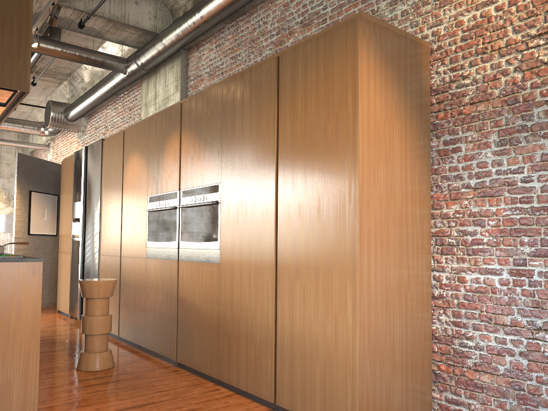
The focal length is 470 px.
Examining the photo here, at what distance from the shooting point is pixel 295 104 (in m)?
3.84

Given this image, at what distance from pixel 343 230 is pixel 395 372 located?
1112 millimetres

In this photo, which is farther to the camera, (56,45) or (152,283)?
(56,45)

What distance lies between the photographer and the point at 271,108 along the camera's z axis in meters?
4.08

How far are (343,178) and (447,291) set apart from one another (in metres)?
1.26

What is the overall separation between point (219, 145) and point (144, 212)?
190 cm

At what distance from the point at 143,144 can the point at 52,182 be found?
16.7ft

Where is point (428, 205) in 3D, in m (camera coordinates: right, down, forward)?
(1.23, -0.12, 3.78)

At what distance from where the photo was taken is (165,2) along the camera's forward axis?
7.43 meters

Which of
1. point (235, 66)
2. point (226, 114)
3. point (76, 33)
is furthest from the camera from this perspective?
point (76, 33)

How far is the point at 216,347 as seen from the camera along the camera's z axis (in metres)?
4.63

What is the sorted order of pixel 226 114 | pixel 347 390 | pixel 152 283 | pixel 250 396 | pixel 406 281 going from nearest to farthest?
1. pixel 347 390
2. pixel 406 281
3. pixel 250 396
4. pixel 226 114
5. pixel 152 283

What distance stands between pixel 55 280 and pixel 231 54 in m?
6.85

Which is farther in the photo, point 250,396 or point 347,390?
point 250,396

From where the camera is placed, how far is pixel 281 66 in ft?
13.1

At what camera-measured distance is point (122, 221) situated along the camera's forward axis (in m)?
6.72

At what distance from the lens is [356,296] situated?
10.7 ft

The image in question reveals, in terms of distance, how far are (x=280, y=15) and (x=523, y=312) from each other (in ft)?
13.5

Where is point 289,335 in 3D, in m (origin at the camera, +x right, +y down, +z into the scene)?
(0.12, 0.92, 3.78)

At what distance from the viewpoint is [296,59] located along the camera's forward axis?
3842 millimetres

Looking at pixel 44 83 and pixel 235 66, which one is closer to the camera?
pixel 235 66

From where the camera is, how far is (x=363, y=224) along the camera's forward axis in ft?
10.8

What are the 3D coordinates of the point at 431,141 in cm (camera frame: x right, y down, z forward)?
(129, -65, 388)
